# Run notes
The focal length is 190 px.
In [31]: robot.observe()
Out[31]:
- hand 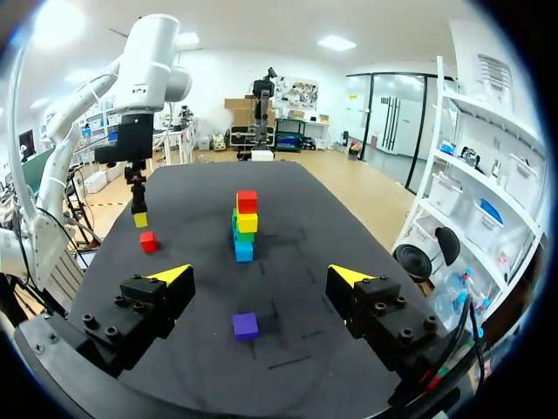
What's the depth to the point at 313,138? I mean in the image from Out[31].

13.9 feet

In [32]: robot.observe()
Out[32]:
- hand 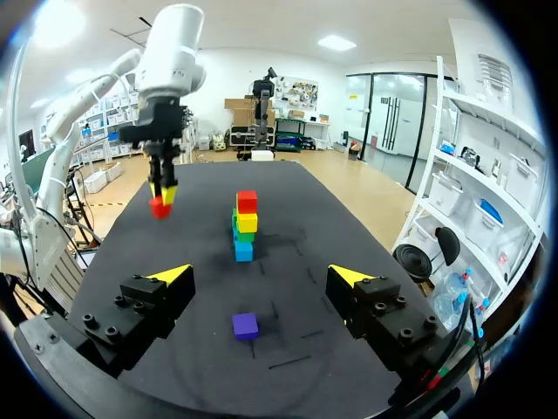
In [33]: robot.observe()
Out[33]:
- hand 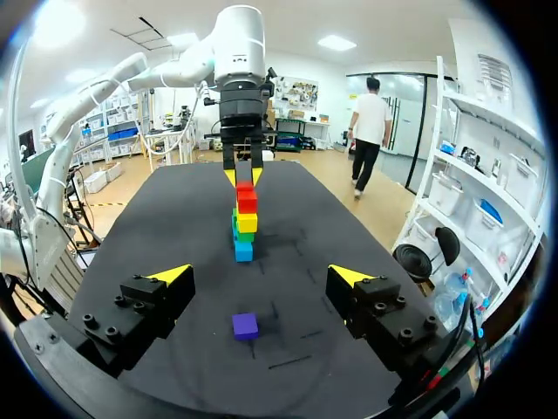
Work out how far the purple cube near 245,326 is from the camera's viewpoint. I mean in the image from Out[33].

0.6 feet

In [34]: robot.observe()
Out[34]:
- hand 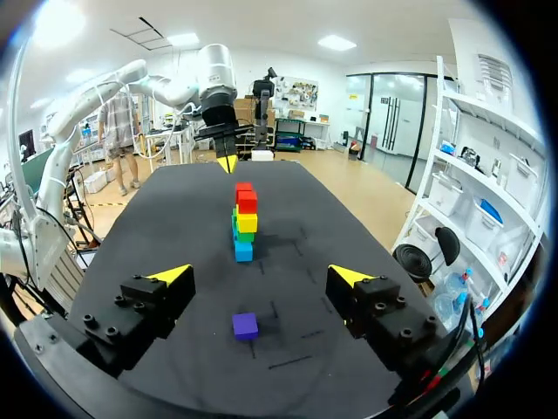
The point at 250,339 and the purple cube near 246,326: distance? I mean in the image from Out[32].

0.1 feet

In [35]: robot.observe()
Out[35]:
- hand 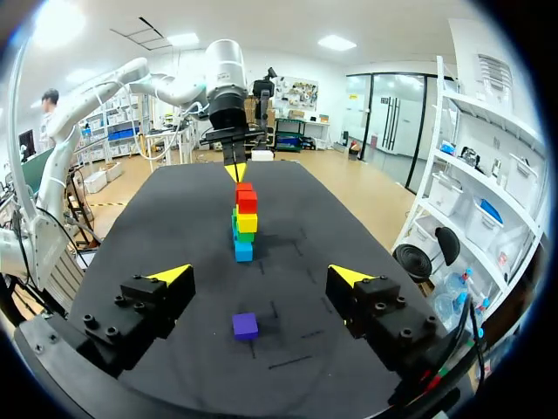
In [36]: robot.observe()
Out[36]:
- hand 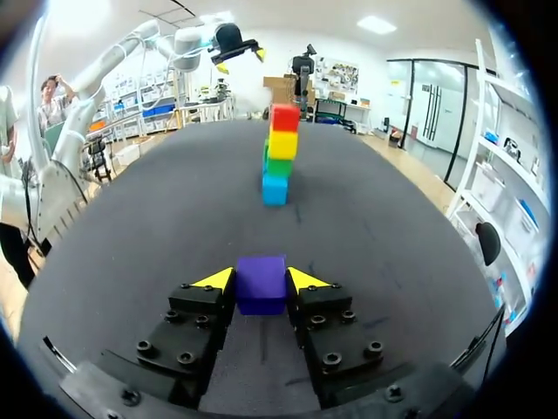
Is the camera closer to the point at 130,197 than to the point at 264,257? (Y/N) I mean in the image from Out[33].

N

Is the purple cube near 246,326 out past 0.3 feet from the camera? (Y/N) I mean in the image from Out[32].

Y

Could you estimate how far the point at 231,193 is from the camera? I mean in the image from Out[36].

0.9 feet

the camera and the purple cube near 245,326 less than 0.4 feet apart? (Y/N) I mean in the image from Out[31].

N

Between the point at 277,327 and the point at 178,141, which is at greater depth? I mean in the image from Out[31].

the point at 178,141

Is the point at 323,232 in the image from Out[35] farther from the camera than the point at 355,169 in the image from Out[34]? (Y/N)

N

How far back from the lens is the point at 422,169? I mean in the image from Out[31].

8.1 feet

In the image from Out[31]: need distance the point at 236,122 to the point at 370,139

10.2 feet

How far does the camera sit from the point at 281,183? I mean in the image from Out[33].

2.1 feet

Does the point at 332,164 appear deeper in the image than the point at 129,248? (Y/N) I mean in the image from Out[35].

Y

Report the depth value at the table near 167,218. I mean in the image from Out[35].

1.4 feet

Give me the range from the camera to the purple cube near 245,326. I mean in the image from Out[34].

0.6 feet

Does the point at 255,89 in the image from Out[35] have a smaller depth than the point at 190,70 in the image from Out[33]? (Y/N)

N

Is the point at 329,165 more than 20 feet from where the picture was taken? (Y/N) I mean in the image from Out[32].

N

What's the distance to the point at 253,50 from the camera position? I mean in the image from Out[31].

10.3 feet

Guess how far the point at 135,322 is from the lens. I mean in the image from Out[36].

0.3 feet

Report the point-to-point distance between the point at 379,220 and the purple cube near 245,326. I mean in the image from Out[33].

6.9 feet

